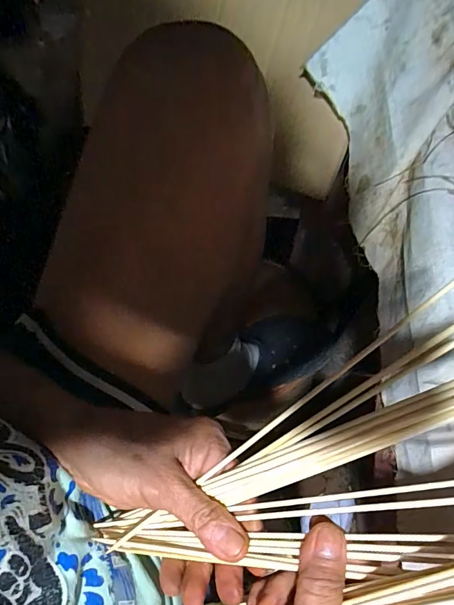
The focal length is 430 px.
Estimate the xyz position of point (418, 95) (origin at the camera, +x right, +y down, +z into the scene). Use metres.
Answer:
(0.137, -0.131, 0.366)

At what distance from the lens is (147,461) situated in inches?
8.53

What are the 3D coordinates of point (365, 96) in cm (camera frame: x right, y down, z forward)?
(11.3, -14.8, 41.6)

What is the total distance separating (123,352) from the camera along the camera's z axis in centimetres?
31.8

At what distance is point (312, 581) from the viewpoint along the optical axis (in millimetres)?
172

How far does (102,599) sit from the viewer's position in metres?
0.22

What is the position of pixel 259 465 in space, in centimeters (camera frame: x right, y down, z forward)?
(1.7, 9.2, 21.6)

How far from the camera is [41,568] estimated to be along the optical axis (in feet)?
0.68

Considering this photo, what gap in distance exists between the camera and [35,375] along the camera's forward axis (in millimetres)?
268

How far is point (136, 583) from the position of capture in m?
0.24

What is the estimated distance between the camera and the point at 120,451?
218 mm

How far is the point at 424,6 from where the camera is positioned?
0.38 metres

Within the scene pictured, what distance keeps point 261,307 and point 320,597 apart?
0.57 metres
